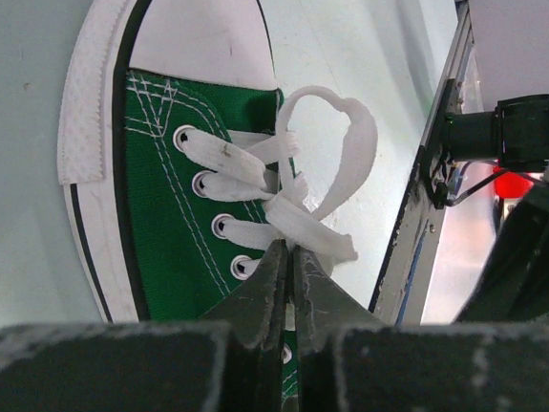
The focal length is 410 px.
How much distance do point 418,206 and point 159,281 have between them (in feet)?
1.24

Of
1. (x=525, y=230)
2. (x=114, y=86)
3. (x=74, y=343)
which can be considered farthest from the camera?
(x=525, y=230)

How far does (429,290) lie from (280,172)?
1.329ft

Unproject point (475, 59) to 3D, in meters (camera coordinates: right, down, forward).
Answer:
(0.376, -0.273, 0.737)

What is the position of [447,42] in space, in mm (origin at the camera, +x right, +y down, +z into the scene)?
(254, -240, 582)

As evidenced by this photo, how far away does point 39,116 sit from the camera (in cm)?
14.1

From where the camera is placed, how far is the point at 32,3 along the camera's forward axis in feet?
0.46

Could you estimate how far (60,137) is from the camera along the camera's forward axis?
0.462 ft

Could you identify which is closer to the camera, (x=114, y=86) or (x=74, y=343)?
(x=74, y=343)

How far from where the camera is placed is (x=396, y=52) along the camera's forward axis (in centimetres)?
41.8

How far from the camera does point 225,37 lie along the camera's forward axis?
5.98 inches

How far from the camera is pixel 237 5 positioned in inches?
6.25

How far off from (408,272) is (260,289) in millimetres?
372

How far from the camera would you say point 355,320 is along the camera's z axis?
0.08 m

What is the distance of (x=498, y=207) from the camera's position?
951 millimetres

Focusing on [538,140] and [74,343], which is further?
[538,140]

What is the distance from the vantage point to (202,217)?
0.495 feet

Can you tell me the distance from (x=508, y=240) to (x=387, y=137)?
0.22 m

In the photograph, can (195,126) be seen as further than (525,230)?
No

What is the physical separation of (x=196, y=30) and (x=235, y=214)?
0.219 ft

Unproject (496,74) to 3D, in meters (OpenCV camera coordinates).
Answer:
(0.426, -0.253, 0.756)

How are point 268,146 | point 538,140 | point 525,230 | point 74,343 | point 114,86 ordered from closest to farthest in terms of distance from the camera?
point 74,343, point 114,86, point 268,146, point 525,230, point 538,140

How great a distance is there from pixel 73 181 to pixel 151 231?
30mm
